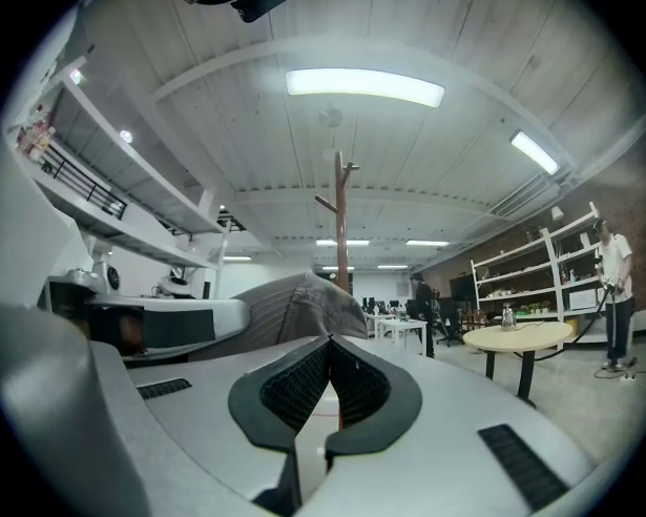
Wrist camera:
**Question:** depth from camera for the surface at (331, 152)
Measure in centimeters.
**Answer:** Somewhere near 120.5 cm.

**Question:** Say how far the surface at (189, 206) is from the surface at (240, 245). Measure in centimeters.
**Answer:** It's about 310.5 cm.

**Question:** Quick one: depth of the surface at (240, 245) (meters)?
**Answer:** The surface at (240, 245) sits about 3.755 m away.

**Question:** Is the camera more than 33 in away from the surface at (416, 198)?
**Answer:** yep

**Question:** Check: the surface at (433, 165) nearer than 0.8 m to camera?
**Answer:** nope

